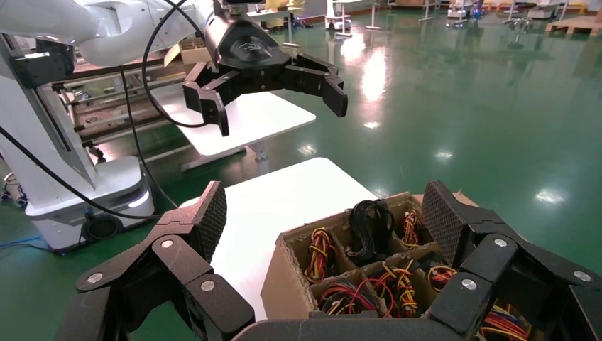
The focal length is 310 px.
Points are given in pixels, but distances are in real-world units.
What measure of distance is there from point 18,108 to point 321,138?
187.8 cm

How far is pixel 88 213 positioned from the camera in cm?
146.6

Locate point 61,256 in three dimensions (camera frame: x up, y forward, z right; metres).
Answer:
(-0.423, 1.576, -1.243)

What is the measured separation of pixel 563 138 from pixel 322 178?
2407 mm

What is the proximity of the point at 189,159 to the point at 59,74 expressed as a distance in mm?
1174

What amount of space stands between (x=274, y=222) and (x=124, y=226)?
1.220 meters

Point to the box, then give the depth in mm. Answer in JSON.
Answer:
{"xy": [283, 283], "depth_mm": 450}

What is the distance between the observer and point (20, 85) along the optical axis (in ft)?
3.604

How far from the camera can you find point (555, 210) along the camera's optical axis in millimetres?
1762

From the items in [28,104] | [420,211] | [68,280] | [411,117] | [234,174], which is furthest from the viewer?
[411,117]

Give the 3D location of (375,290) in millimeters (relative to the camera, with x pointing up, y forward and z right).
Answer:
(-158, 419, 98)

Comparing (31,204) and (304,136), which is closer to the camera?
(31,204)

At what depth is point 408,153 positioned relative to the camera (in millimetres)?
2338

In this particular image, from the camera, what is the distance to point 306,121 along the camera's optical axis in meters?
1.447

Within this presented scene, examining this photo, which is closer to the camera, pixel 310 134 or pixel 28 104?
pixel 28 104

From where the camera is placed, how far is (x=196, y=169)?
7.050 feet

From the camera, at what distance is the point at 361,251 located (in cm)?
44.2

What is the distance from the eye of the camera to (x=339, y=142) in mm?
2504
